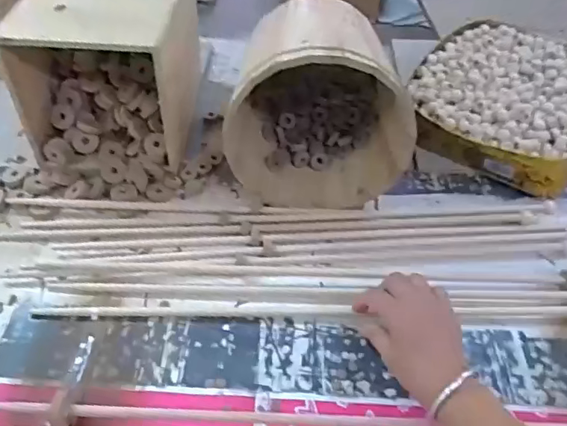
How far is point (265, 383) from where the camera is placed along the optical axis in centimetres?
51.4

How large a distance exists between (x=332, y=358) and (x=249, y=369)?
9.0 centimetres

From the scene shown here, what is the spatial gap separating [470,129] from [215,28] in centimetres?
179.0

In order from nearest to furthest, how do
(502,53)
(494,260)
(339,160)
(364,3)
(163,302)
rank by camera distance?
(163,302), (494,260), (339,160), (502,53), (364,3)

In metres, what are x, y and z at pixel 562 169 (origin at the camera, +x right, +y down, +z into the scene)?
(0.368, -0.058, 0.664)

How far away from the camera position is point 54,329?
21.35 inches

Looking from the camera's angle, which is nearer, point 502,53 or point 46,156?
point 46,156

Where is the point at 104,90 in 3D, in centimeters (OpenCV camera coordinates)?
(-25.3, -17.3, 69.9)

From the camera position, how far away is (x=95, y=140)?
0.699 meters

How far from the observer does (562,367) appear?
0.536 m

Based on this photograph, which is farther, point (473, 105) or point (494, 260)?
point (473, 105)

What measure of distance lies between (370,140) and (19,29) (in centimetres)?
46.7

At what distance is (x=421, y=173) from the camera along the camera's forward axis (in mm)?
741

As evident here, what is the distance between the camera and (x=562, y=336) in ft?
1.830

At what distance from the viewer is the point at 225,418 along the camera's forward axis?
1.596ft

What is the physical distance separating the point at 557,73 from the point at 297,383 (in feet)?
2.191

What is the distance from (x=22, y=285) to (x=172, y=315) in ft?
0.605

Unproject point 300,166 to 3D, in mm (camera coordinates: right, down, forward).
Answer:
(25, -67, 717)

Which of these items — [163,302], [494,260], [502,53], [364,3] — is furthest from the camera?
[364,3]

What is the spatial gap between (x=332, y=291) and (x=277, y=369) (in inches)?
4.72

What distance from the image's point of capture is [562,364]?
0.539 meters

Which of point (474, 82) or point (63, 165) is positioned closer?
point (63, 165)

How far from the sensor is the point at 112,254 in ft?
2.018
